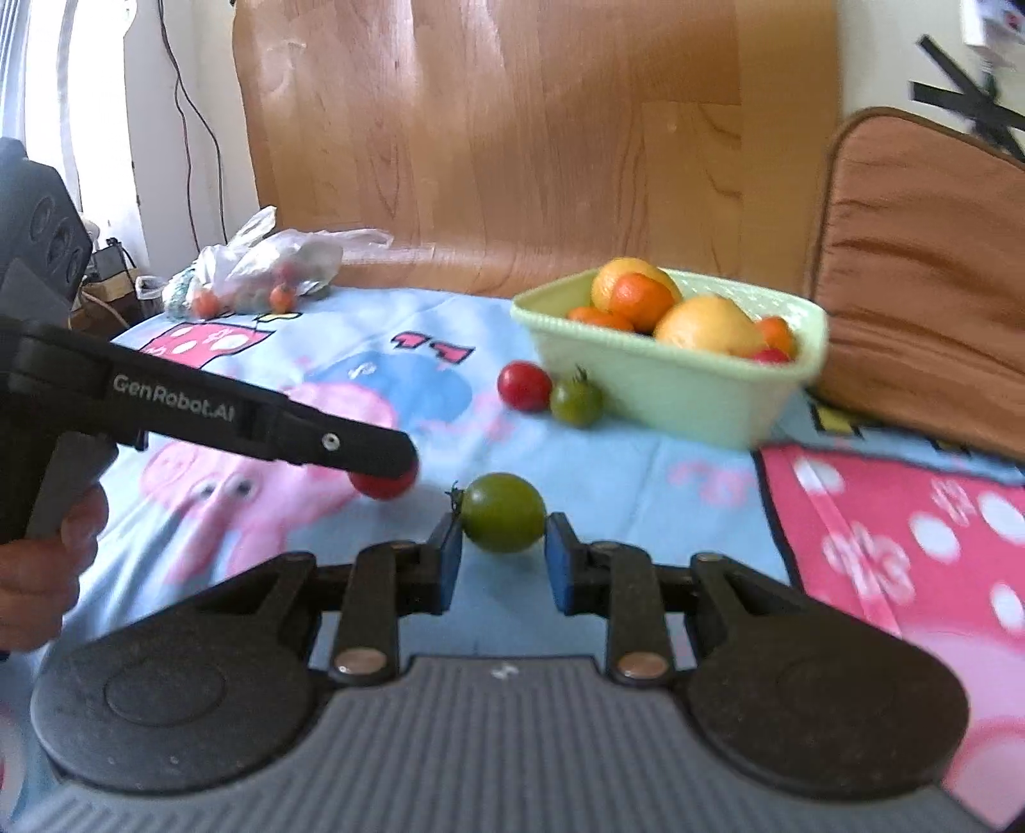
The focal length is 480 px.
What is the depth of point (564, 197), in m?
0.43
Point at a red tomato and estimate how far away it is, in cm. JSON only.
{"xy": [524, 386], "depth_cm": 25.2}
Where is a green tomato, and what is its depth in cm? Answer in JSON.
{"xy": [503, 510], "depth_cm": 14.0}
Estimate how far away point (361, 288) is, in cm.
52.4
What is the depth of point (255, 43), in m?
0.46
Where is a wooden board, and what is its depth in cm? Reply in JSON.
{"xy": [524, 143], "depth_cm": 41.1}
